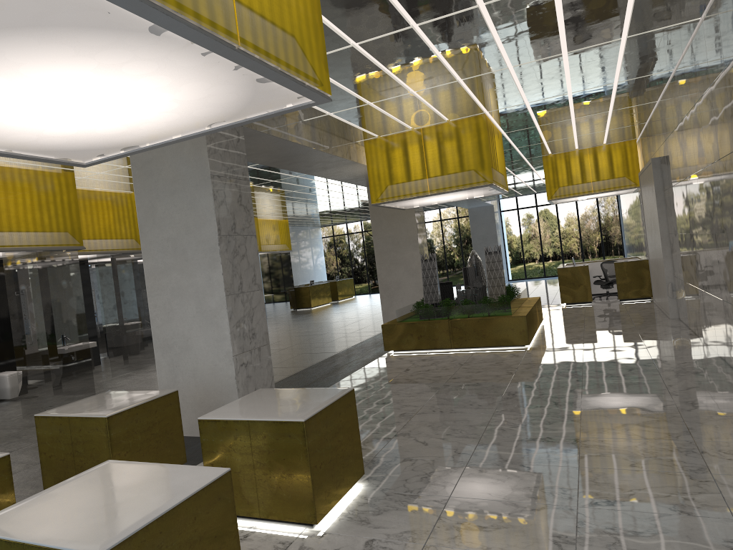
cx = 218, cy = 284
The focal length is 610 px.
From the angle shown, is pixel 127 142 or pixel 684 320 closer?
pixel 127 142

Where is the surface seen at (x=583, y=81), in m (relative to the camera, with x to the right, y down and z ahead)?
(7.79, -4.32, 13.01)

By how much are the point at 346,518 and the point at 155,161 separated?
6638 mm

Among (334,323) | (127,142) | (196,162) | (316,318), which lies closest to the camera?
(127,142)

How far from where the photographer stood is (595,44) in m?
10.7

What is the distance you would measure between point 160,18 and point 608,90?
14560mm

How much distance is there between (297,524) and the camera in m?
6.34

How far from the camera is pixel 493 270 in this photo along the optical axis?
58.4ft

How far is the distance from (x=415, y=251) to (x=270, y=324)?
1132cm

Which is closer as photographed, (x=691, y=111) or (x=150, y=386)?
(x=691, y=111)

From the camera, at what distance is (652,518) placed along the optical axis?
220 inches

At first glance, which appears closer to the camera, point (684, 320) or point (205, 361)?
point (205, 361)

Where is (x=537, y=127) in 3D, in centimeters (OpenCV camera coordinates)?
(943, -461, 1802)

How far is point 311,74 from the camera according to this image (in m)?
5.16

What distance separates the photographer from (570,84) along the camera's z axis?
43.9 ft

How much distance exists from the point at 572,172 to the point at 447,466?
799 inches

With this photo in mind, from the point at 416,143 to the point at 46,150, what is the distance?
12.1 m

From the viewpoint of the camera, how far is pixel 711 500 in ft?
19.0

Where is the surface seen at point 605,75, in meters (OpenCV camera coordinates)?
(8.10, -4.36, 12.76)

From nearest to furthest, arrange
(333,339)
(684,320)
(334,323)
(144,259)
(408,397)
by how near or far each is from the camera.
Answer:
1. (144,259)
2. (408,397)
3. (684,320)
4. (333,339)
5. (334,323)

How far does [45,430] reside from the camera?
8027 millimetres

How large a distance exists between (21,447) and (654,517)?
9577 mm

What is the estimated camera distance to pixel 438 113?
14.6 metres
